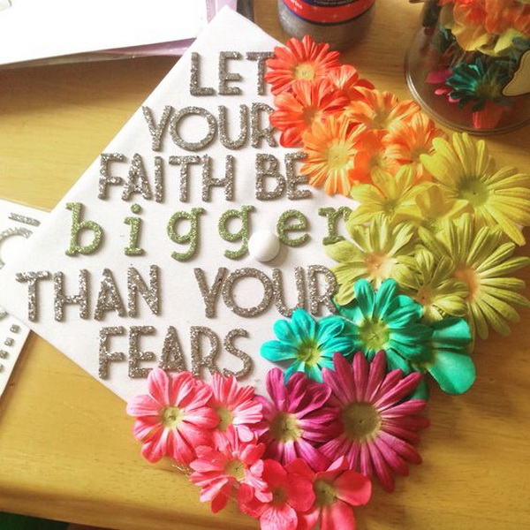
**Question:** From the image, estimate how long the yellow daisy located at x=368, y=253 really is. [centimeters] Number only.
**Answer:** 6.9

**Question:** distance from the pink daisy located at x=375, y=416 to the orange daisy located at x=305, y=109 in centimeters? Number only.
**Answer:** 22.3

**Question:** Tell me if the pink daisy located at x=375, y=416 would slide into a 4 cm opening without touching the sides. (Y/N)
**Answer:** N

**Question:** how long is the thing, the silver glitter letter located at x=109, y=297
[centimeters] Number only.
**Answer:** 3.3

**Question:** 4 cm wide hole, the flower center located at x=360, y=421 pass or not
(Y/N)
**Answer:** Y

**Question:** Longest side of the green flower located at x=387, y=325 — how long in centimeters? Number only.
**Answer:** 6.6

